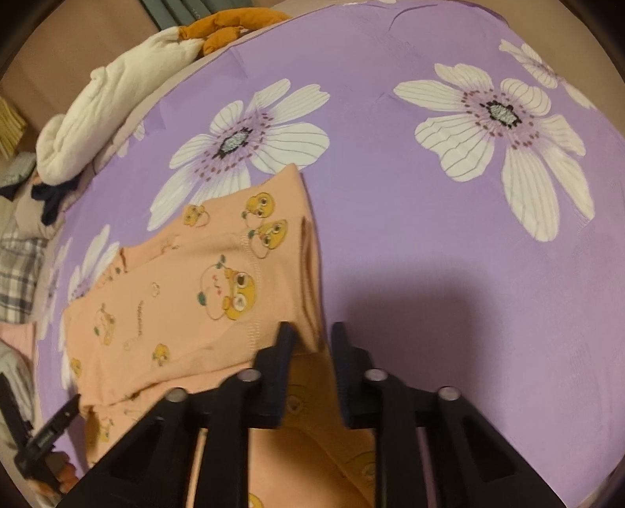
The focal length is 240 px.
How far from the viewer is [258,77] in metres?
0.316

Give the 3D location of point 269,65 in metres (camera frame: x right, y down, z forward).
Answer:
(-0.071, -0.315, 0.311)

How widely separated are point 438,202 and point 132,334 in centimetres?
26.2

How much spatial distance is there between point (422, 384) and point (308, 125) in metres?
0.228

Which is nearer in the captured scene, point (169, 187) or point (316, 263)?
point (316, 263)

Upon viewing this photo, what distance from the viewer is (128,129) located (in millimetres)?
383

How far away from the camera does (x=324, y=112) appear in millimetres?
217

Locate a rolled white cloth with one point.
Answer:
[95, 127]

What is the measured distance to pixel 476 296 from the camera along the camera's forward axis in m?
0.107

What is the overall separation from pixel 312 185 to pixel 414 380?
14.3 centimetres

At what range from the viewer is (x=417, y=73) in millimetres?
217

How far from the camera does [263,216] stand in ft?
0.533

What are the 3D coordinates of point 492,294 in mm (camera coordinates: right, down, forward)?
(98, 20, 105)

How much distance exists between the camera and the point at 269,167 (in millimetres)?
200

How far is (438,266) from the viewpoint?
0.122m

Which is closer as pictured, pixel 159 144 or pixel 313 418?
pixel 313 418

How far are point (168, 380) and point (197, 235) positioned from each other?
0.116 metres

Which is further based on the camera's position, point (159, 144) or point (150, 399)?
point (159, 144)

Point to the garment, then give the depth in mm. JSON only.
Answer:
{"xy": [185, 296], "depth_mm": 158}
